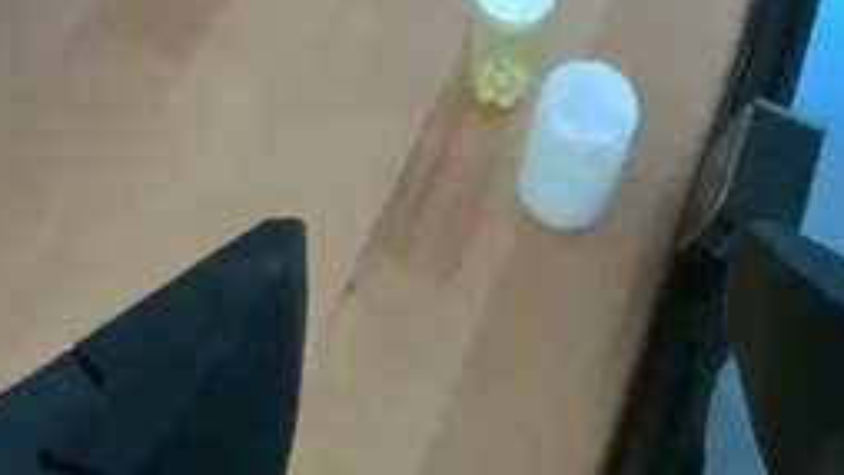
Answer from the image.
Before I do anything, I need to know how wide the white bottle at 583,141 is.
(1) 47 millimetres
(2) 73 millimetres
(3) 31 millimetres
3
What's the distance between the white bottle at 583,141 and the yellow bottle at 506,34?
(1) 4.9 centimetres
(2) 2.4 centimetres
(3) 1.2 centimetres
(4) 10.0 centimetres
1
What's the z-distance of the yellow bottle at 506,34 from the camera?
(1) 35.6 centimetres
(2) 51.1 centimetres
1
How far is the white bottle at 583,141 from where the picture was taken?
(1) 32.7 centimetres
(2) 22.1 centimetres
1
